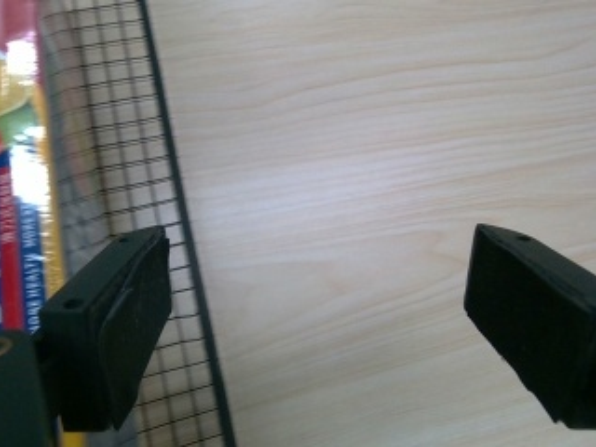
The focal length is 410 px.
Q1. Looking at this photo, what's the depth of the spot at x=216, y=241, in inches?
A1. ~9 in

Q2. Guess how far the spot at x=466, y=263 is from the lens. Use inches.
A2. ~10 in

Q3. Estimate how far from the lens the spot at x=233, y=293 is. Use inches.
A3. ~9 in

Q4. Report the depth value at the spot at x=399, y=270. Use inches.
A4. ~10 in

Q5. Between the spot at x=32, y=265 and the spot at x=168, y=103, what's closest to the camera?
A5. the spot at x=32, y=265

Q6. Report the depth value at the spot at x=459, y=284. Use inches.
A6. ~10 in

